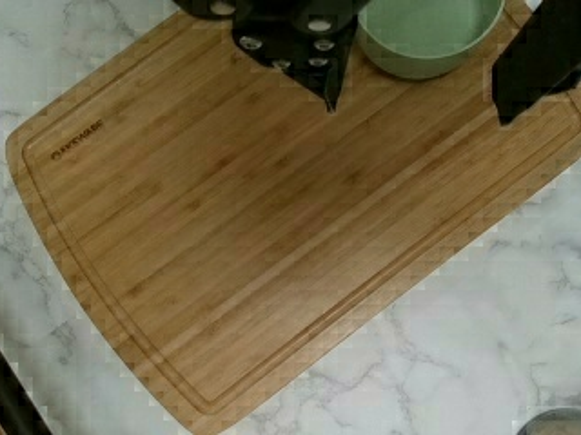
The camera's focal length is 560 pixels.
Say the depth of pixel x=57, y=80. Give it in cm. 48.0
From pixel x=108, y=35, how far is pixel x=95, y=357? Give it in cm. 26.8
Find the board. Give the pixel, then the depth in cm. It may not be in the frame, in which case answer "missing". x=280, y=225, 43.9 centimetres
